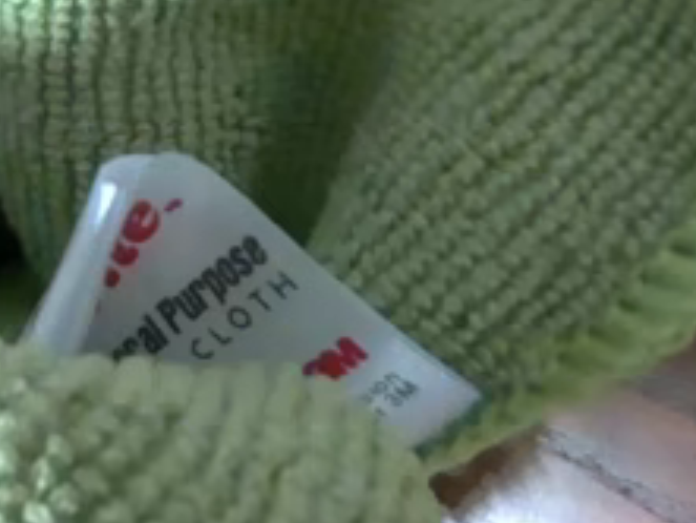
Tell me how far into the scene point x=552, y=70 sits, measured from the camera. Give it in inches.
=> I'd say 4.2 in.
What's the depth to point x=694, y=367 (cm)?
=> 14.7 cm, roughly.
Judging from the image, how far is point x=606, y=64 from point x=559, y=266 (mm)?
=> It comes to 21 mm.
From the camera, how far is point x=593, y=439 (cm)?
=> Around 15.4 cm.
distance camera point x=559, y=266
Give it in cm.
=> Depth: 10.7 cm.
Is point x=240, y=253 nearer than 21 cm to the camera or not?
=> Yes
